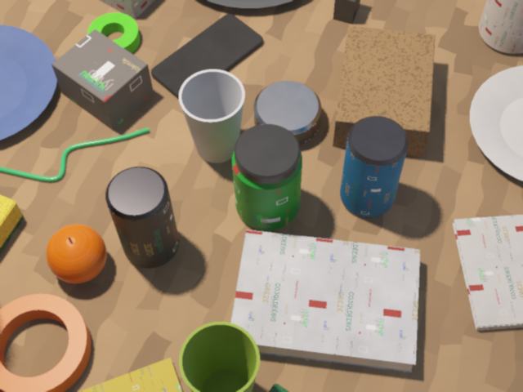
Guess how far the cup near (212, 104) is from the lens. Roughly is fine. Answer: 98 centimetres
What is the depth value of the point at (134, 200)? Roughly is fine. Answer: 83 centimetres
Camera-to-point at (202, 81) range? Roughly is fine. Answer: 95 centimetres
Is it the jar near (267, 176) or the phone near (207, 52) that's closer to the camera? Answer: the jar
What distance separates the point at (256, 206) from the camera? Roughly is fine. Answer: 90 centimetres
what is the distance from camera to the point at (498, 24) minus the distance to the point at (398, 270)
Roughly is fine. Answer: 15 centimetres
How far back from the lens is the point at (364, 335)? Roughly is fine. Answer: 85 centimetres
